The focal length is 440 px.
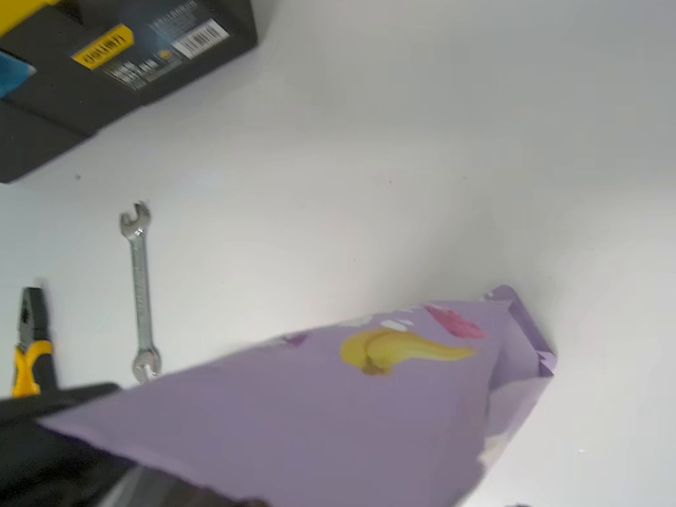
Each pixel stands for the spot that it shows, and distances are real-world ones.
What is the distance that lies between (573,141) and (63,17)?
0.343 metres

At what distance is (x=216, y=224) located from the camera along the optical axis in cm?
38.8

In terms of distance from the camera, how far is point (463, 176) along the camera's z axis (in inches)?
11.87

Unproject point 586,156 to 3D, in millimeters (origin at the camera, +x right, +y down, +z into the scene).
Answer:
(160, -58, 269)

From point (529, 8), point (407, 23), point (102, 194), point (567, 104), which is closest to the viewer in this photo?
point (567, 104)

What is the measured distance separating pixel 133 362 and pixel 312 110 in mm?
258

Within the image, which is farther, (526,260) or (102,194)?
(102,194)

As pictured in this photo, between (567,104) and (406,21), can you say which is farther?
(406,21)

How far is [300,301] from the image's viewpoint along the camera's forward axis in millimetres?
342

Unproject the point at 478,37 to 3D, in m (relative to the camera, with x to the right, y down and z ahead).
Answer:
(0.102, -0.143, 0.312)

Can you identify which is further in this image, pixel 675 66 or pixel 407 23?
pixel 407 23

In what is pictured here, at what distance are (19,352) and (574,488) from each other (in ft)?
1.618

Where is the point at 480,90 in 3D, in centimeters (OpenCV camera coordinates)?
(10.2, -10.7, 30.5)

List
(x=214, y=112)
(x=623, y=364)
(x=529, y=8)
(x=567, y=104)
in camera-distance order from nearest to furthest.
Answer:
(x=623, y=364) < (x=567, y=104) < (x=529, y=8) < (x=214, y=112)

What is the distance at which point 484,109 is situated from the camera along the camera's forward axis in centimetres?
30.2

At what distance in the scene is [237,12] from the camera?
1.200 feet

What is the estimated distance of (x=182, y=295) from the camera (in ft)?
1.286

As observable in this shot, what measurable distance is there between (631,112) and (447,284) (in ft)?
0.501

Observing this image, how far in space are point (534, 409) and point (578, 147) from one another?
0.159 meters

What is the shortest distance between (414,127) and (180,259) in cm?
22.7

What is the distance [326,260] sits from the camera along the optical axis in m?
0.337

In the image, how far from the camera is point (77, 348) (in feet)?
1.432

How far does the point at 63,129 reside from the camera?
17.29 inches
